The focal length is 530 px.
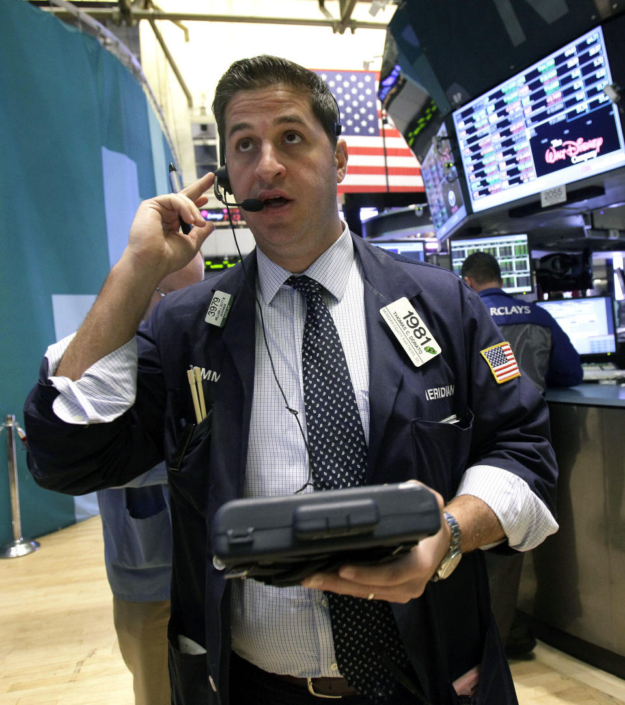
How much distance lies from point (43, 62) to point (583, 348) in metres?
4.61

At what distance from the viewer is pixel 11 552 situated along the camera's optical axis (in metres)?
3.85

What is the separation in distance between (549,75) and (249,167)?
227 cm

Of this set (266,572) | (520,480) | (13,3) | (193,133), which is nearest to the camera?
(266,572)

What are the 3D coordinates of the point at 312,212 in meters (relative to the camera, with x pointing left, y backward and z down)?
(0.00, -1.08, -0.28)

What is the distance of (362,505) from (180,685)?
0.76 m

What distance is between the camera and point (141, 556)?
4.96 feet

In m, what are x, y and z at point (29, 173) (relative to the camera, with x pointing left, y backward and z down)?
(2.16, -4.09, -1.37)

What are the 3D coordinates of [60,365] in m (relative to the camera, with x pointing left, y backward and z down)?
(0.48, -1.01, 0.03)

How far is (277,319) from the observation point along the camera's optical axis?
1.12 m

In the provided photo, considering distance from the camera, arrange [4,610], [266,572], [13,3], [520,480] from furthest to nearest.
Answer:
[13,3]
[4,610]
[520,480]
[266,572]

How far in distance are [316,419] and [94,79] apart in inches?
189

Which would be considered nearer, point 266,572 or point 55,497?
point 266,572

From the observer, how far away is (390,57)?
4.04 meters

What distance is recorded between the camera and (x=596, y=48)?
93.9 inches

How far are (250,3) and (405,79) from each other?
5407 mm

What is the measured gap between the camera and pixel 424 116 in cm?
409

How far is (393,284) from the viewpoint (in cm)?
112

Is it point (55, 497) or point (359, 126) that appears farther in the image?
point (359, 126)

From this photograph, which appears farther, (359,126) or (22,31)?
(359,126)

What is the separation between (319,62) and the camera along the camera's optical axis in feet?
27.2

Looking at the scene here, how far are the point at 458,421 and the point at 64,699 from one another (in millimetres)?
2389

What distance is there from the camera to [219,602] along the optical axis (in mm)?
931
